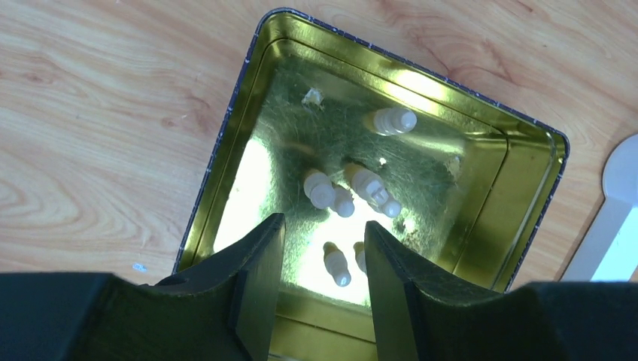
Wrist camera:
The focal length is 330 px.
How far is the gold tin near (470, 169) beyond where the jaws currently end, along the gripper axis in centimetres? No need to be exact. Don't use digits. seven centimetres
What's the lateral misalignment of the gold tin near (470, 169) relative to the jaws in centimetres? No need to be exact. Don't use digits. ten centimetres to the right
